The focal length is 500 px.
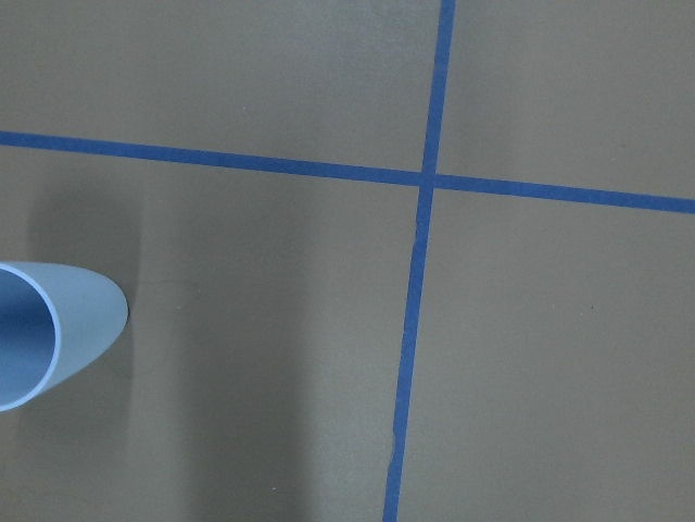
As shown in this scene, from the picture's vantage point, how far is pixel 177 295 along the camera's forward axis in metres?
0.358

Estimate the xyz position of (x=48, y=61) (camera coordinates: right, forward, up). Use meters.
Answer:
(-0.211, 0.351, 0.139)

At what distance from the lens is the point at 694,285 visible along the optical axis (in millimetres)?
352

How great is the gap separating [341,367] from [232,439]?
0.095m

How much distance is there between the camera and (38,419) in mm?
364

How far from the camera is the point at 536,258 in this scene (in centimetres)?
35.3

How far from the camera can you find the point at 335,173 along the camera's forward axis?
13.84 inches

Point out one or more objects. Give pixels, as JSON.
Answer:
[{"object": "cup", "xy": [54, 332]}]

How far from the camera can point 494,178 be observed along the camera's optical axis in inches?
13.81

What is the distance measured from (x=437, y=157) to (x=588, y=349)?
0.569ft

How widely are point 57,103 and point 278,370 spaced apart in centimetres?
24.5

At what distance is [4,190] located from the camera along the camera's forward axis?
1.168 feet

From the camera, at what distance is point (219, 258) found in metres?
0.357

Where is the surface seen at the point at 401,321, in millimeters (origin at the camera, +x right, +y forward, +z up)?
(38, 357, -44)

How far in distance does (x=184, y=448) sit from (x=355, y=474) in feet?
0.413
